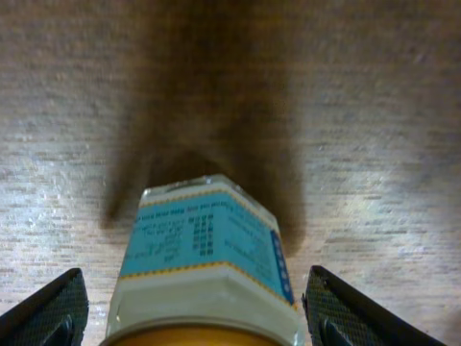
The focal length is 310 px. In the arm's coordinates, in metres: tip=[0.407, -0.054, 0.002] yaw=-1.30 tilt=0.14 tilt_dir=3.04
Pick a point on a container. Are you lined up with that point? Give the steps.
Container: at (203, 293)
Spot straight below the gripper: (197, 253)
Error right in the picture ≈ 0.003 m
Error up in the picture ≈ 0.032 m (measured parallel to the ground, though from here the point appears below the landing spot)
Picture right, in the arm's axes = (cos(yaw), sin(yaw)) = (cos(-1.30), sin(-1.30)) = (0.267, -0.964)
Picture up, in the arm's axes = (-sin(yaw), cos(yaw)) = (0.964, 0.267)
Move = error right × picture right + error up × picture up = 0.003 × (0.267, -0.964) + 0.032 × (0.964, 0.267) = (0.032, 0.006) m
New position = tip + move = (0.407, -0.054) + (0.032, 0.006) = (0.439, -0.048) m
Distance to move = √(0.032² + 0.006²) = 0.033 m
Lined up (within 0.02 m)? 0.033 ≥ 0.02, so no
